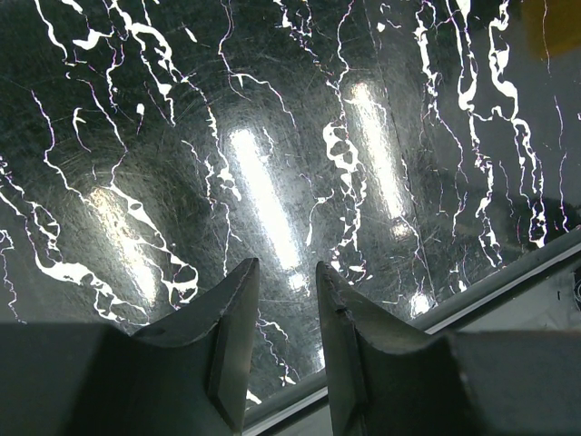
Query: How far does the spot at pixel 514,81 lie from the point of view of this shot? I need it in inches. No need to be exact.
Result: 13 inches
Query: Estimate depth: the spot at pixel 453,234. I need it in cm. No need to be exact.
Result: 34 centimeters
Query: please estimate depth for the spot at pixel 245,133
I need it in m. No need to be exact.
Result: 0.26 meters
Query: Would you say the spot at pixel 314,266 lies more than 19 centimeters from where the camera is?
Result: yes
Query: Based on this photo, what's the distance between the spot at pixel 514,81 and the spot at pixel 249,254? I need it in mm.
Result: 285 millimeters
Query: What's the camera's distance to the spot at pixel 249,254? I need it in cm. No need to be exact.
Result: 28 centimeters
